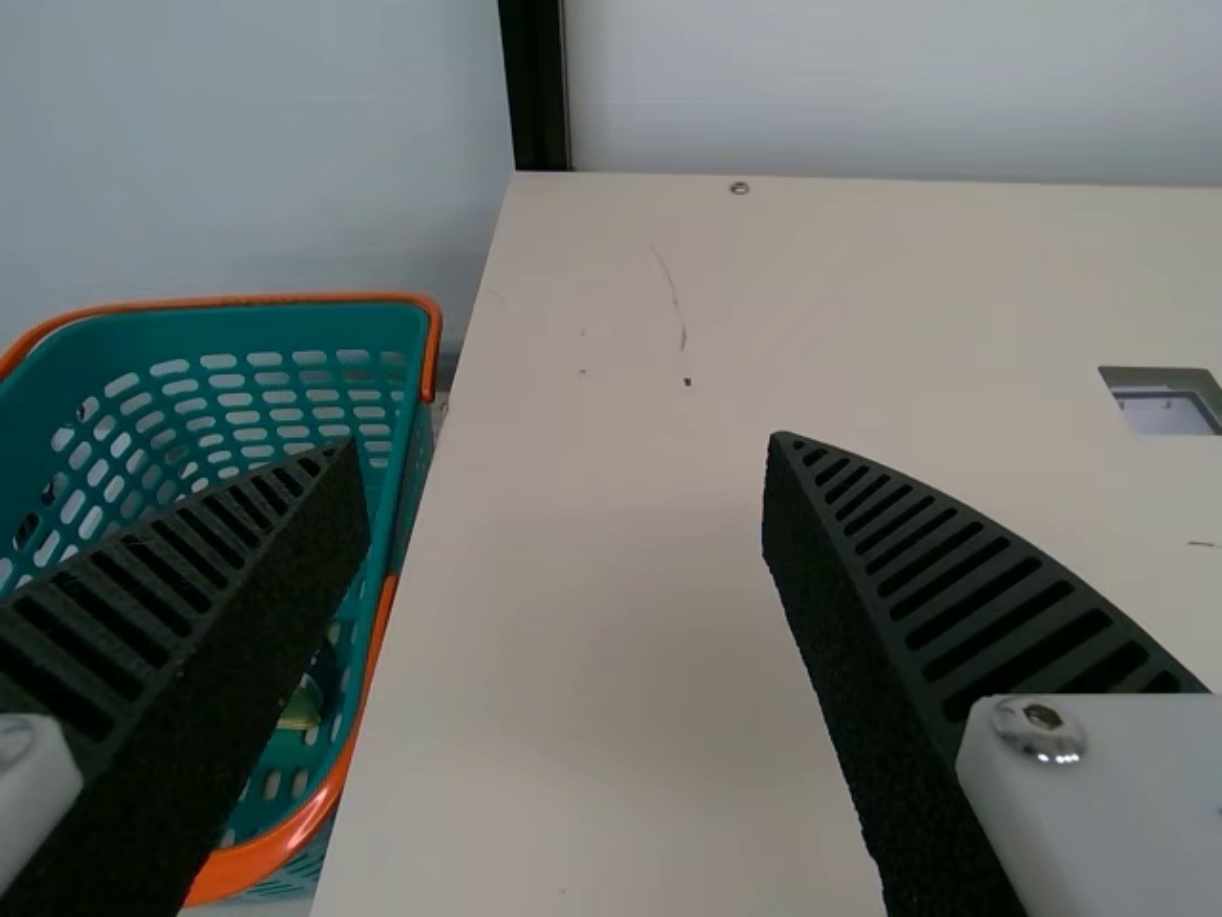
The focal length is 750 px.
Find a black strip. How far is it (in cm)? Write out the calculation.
Position in the image: (527, 81)
Edge pixels: (507, 87), (564, 84)
Size in the image = sqrt((564 - 507)^2 + (87 - 84)^2) = 57 px
Physical size: about 4.0 cm
Depth = focal length * physical size / size in the image = 750 * 4.0 / 57 = 52.6 cm
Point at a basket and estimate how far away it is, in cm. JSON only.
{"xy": [138, 405], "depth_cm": 54.9}
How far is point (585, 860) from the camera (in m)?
0.255
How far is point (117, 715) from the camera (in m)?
0.074
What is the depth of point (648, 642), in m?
0.309
